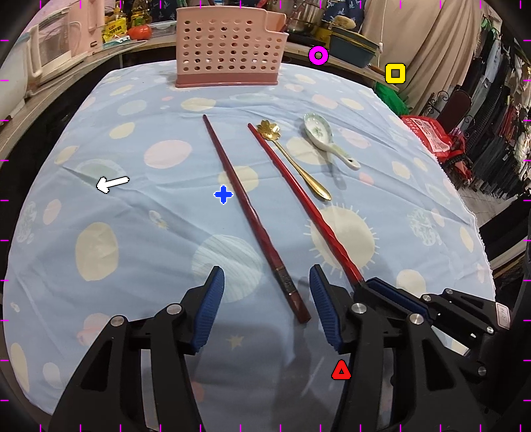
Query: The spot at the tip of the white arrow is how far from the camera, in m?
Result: Approx. 0.142 m
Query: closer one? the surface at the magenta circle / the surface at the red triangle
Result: The surface at the red triangle
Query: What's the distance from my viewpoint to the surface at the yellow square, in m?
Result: Approx. 0.887 m
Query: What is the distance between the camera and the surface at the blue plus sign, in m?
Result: Approx. 0.162 m
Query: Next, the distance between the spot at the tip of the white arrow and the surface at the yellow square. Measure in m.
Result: Approx. 1.540 m
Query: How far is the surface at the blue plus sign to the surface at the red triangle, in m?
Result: Approx. 0.158 m
